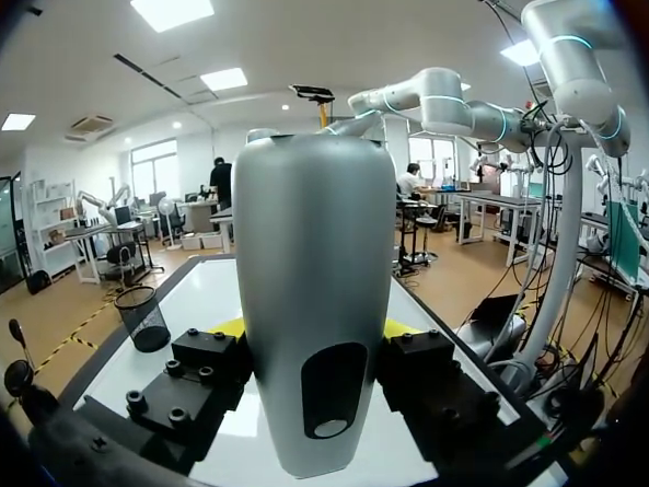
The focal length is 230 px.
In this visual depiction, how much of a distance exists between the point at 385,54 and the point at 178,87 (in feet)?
9.576

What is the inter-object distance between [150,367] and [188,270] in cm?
46.1

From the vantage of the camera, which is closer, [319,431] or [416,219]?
[319,431]

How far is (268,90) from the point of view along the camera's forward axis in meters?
3.198

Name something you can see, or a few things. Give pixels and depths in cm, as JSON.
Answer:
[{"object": "probe", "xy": [315, 308], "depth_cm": 6.9}]

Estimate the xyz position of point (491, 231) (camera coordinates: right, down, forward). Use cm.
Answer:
(317.1, -19.0, 353.7)

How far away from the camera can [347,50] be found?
2126 millimetres

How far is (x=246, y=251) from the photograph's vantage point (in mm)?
72

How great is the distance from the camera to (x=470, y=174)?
5.081 m

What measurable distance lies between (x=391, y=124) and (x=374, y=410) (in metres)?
5.848

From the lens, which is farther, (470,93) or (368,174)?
(470,93)

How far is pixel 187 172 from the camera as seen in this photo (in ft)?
15.724

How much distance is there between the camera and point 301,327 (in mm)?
70

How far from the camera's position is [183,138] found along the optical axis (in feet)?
14.921

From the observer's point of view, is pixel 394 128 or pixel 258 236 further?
pixel 394 128

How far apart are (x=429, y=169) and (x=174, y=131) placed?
20.177 ft

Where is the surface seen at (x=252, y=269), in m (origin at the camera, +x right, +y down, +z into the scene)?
(-0.023, 0.009, 0.072)

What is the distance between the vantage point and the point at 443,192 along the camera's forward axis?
142.31 inches
